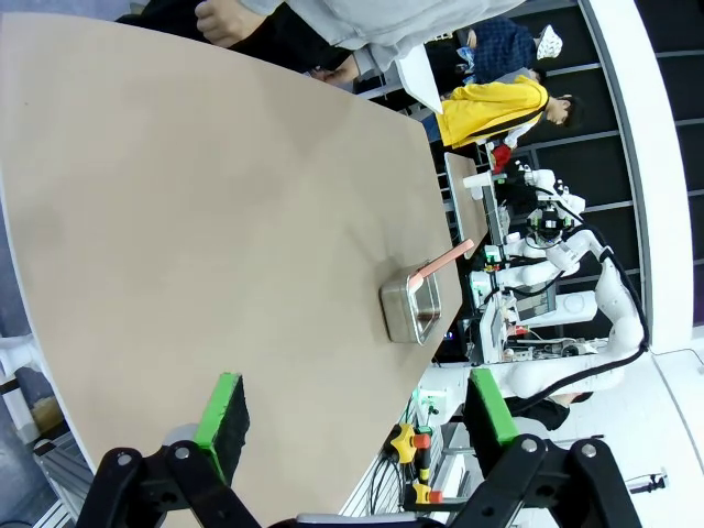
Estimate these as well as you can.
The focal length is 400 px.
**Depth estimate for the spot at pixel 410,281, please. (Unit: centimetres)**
67.6 centimetres or so.

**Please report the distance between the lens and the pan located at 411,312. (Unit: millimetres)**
Somewhere near 651 millimetres.

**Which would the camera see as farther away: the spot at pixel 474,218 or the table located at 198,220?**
Farther: the spot at pixel 474,218

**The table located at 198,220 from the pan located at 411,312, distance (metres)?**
Just about 0.404 metres.

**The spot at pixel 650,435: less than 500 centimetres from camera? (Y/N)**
Y

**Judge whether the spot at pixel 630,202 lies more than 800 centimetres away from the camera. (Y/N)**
N

